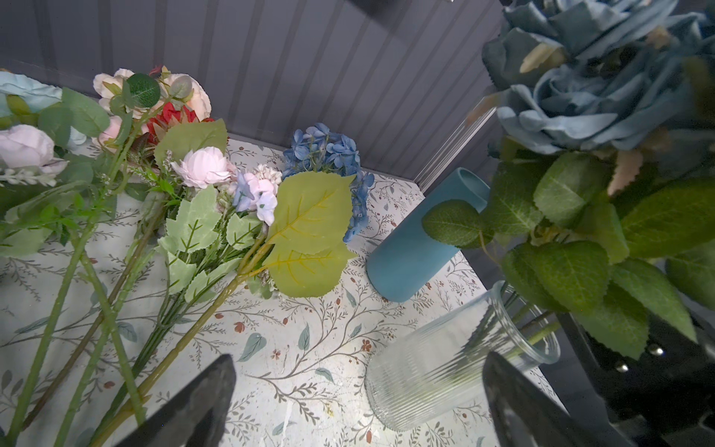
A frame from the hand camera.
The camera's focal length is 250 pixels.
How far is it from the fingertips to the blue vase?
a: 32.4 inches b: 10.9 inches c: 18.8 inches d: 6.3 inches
b: 10.9 inches
